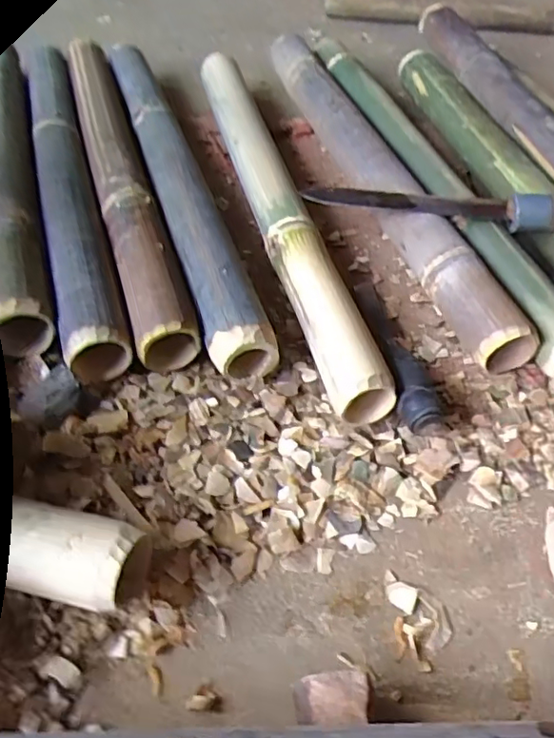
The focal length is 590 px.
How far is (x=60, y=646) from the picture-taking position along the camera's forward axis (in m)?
0.386

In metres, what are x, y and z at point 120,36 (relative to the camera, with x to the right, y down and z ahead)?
(-0.302, -0.641, 1.133)

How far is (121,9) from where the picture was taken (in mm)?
1121

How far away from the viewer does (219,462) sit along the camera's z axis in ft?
1.590

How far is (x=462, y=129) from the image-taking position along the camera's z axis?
753mm

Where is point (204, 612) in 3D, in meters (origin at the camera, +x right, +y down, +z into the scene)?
(-0.052, 0.173, 0.418)

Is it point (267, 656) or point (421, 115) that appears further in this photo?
point (421, 115)

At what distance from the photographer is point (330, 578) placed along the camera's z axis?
433 millimetres

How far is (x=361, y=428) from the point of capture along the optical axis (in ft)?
1.674

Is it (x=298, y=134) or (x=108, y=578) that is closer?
(x=108, y=578)

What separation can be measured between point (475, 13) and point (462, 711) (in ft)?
3.469

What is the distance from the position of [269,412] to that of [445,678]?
0.241 meters

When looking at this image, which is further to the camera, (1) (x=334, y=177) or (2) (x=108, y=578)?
(1) (x=334, y=177)

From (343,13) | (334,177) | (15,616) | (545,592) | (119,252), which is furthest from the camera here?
(343,13)

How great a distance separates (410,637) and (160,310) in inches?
12.70

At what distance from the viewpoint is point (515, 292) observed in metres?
0.553

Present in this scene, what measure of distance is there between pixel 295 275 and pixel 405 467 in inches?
8.02

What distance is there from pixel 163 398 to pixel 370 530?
20.9cm

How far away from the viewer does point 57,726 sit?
0.363 m

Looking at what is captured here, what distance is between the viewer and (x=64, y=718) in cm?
36.8

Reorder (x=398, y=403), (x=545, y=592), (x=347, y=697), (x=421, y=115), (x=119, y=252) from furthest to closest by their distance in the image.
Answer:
(x=421, y=115) → (x=119, y=252) → (x=398, y=403) → (x=545, y=592) → (x=347, y=697)

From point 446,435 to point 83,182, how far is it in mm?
476

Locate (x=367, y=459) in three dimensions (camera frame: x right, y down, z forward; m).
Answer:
(0.075, 0.075, 0.486)
